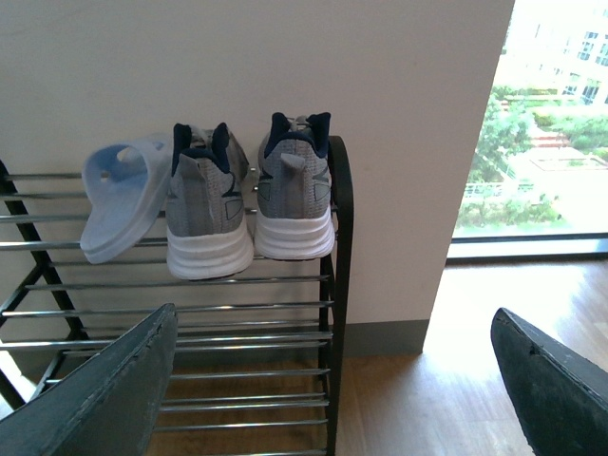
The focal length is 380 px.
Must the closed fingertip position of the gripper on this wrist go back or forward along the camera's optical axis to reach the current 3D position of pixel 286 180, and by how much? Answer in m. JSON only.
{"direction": "forward", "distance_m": 0.227}

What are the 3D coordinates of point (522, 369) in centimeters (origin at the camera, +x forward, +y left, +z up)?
(8.6, -5.0, -3.1)

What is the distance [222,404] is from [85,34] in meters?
0.662

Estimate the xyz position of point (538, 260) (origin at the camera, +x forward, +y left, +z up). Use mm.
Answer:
(1186, -739, -90)

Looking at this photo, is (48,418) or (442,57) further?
(442,57)

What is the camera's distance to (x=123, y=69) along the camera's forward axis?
478 millimetres

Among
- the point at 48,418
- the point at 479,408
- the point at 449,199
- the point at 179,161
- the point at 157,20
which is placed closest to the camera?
the point at 48,418

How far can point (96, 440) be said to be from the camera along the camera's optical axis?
0.067 meters

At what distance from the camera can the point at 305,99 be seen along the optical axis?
0.510m

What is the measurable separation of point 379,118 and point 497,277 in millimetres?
811

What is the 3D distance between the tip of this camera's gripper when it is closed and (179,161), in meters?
0.260

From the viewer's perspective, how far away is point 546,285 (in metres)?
1.081

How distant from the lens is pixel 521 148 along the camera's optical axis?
114.4 centimetres

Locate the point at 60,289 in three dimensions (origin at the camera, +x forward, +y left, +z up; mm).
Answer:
(608, 396, -93)

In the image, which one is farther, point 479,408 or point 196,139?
point 479,408

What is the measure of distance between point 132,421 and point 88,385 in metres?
0.015

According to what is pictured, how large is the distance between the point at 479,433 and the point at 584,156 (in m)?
0.943

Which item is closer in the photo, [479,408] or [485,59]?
[485,59]

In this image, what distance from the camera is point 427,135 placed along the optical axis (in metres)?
0.550

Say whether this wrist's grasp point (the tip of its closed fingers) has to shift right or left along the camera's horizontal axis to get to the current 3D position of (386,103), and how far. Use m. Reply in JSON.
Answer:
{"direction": "right", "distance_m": 0.105}

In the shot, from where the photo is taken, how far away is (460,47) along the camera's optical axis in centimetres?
49.0

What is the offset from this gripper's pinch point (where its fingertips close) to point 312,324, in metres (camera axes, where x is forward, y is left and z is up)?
(0.679, -0.008, -0.167)

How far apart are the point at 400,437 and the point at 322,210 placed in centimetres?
59.0

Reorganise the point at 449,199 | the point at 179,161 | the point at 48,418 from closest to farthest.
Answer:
the point at 48,418
the point at 179,161
the point at 449,199

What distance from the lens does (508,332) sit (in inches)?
3.60

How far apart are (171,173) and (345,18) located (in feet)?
0.958

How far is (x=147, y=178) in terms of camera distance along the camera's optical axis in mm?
369
